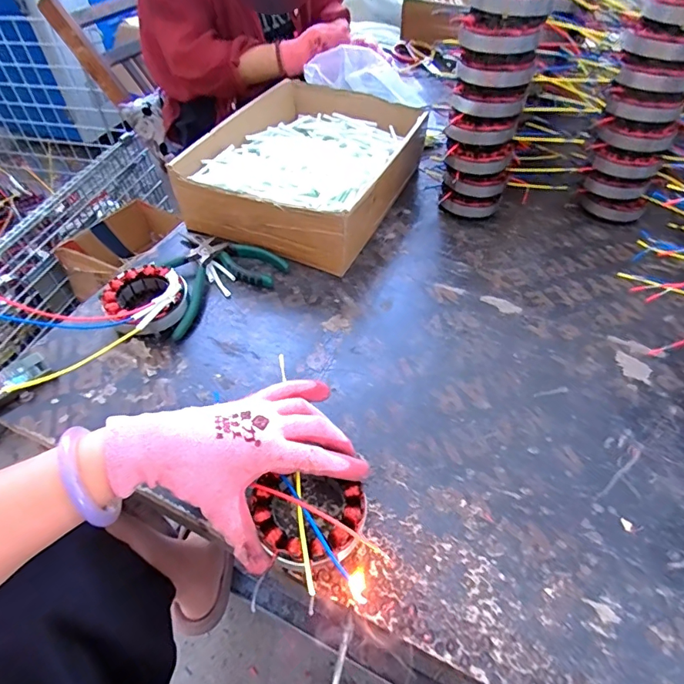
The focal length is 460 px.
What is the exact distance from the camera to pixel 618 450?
1.336ft

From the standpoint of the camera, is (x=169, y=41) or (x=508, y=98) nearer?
(x=508, y=98)

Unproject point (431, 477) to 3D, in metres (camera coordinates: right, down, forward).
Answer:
(0.077, 0.116, 0.390)

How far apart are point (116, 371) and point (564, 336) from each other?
0.47 meters

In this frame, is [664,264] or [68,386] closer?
[68,386]

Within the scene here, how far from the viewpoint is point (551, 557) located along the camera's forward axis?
34.6 cm

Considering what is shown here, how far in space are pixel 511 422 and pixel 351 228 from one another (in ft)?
0.89

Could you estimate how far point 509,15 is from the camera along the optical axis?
0.46 meters

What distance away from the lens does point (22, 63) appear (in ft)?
3.85

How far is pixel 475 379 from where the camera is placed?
0.46 meters

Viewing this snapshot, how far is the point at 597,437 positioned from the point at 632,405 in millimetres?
59

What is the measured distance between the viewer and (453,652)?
0.30 meters

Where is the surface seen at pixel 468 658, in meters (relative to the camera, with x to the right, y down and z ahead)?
(0.084, 0.211, 0.303)

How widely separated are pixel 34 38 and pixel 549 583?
148.6cm

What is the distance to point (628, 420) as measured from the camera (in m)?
0.43

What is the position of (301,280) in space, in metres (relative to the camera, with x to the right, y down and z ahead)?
(-0.049, -0.074, 0.548)

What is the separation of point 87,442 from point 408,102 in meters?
0.63

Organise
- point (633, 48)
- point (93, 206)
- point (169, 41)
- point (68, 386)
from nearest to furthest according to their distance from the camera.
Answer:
point (68, 386) < point (633, 48) < point (169, 41) < point (93, 206)

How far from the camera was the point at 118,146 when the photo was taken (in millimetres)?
1183

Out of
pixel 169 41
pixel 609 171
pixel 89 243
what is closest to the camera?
pixel 609 171

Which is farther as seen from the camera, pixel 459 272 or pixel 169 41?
pixel 169 41

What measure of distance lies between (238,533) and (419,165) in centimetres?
59.9

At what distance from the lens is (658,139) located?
0.56 m
